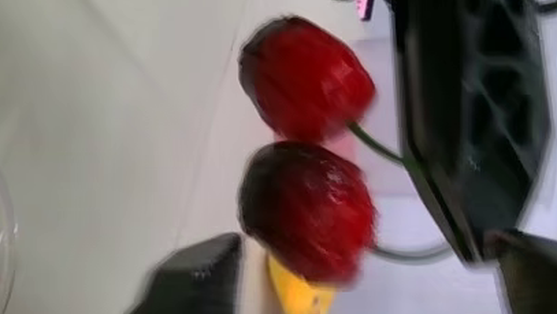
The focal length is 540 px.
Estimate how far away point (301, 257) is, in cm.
10.8
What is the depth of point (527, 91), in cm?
10.2
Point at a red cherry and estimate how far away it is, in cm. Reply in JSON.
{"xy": [307, 81], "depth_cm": 11.0}
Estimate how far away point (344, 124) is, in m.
0.11
